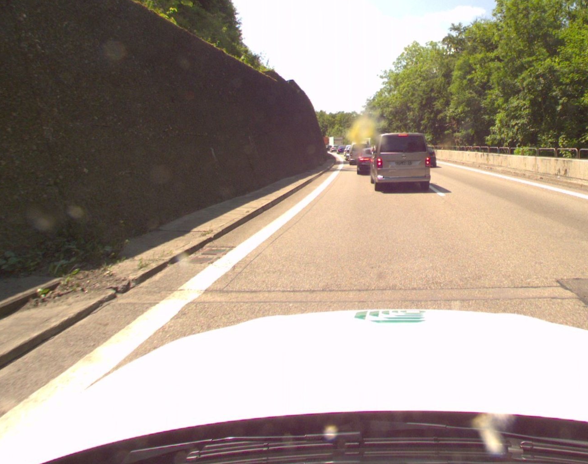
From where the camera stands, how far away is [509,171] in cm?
2019

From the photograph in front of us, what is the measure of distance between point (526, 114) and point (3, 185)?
3484cm

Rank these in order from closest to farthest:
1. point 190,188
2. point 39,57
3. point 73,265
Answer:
point 73,265 < point 39,57 < point 190,188

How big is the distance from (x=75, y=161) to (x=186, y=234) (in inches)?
77.7

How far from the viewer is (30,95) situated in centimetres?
626

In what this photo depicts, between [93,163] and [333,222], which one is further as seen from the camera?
[333,222]

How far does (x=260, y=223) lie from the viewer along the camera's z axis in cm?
930

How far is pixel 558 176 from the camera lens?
49.9 feet

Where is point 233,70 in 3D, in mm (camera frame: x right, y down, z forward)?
(-2132, -5751, 15925)

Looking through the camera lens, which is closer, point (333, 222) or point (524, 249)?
point (524, 249)

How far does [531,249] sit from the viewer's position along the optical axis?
237 inches

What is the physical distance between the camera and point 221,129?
12923 mm

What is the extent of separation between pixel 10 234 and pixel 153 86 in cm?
503

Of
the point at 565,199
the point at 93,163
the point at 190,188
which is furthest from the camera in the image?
the point at 565,199

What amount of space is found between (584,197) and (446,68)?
45352 mm

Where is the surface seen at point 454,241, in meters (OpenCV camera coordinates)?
(2.50, 0.18, 6.62)

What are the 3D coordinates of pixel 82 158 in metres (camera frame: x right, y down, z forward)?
(-2.92, -1.09, 6.94)

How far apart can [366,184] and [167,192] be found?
984 cm

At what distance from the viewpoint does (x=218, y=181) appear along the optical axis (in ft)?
38.2

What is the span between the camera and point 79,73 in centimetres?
725

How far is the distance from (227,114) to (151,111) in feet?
16.1

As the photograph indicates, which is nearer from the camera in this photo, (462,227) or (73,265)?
(73,265)

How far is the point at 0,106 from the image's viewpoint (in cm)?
576
